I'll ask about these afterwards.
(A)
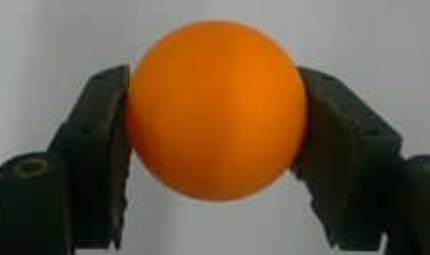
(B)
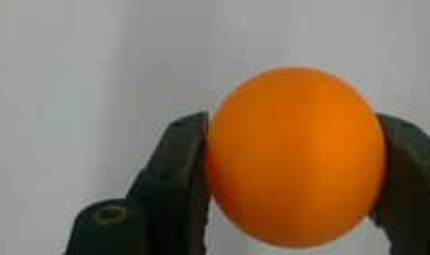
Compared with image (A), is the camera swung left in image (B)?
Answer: yes
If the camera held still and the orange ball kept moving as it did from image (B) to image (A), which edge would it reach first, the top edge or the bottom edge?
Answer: the top edge
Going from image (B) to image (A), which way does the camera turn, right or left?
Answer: right
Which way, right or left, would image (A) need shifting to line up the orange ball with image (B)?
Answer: right
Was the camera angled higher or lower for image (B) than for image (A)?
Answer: higher
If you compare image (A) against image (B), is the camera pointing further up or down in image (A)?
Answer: down
